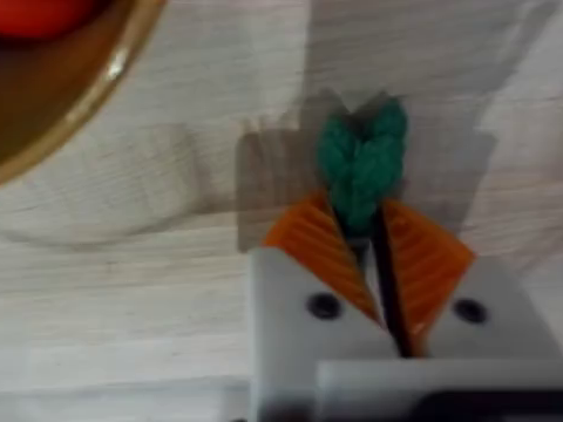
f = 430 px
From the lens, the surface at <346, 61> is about 16.0 cm away.
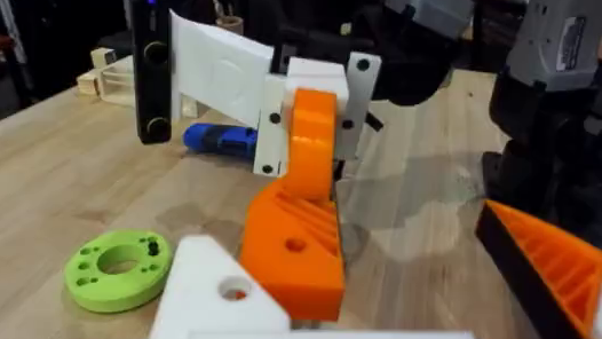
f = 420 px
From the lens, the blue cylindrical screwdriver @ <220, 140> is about 53.7 cm away.
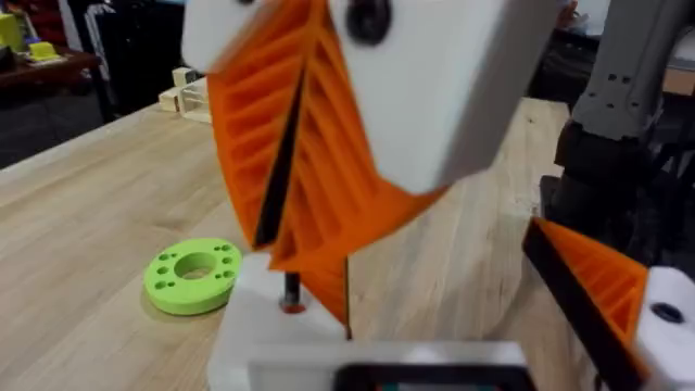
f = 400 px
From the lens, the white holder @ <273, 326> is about 12.2 cm away.
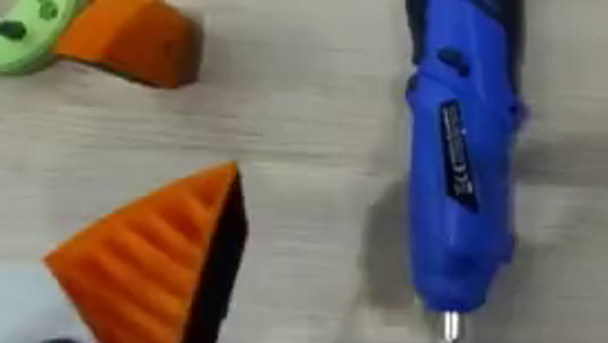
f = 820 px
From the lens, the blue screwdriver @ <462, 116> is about 36.3 cm away.
